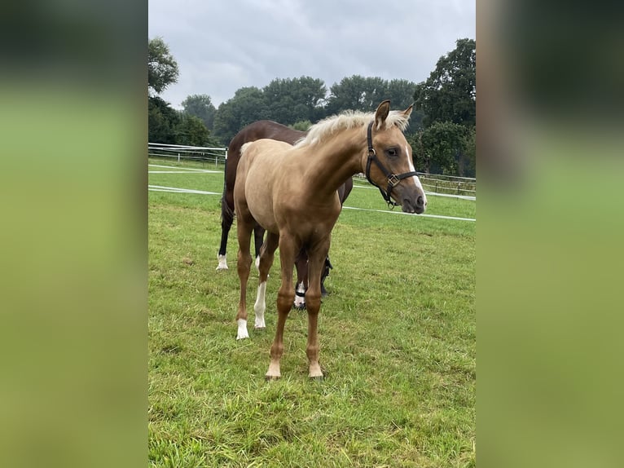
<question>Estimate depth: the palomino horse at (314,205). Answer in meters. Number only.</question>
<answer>2.48</answer>
